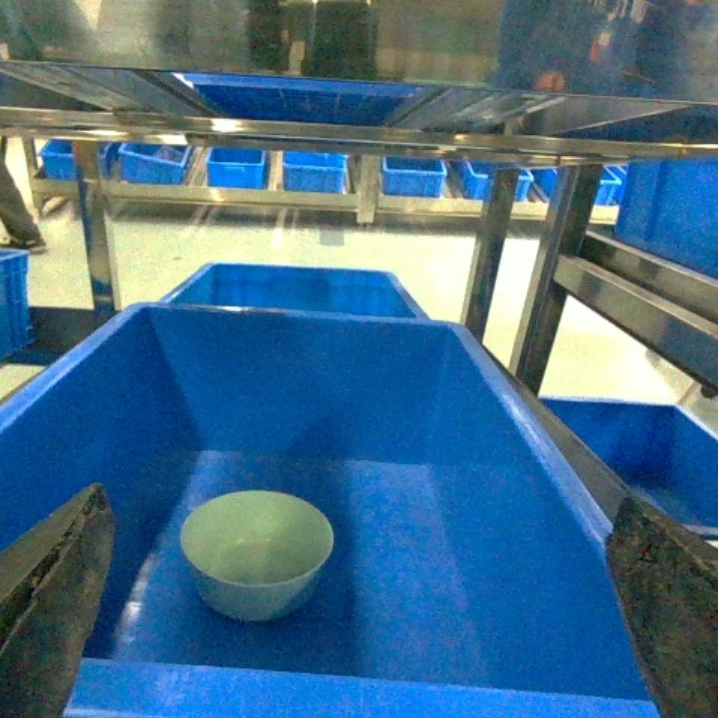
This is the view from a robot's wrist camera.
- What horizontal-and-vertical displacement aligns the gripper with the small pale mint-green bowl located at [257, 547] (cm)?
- Jog 5.3 centimeters left and 32.1 centimeters down.
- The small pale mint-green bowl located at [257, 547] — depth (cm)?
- The camera is 52.4 centimeters from the small pale mint-green bowl located at [257, 547].
